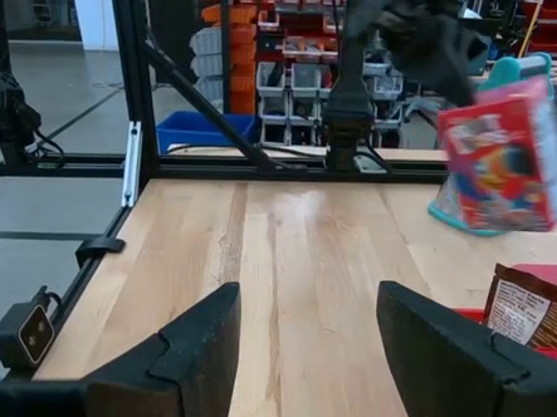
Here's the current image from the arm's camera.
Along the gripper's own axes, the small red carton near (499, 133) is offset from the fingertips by 172 millimetres to the right, 14 millimetres up and 229 millimetres forward.
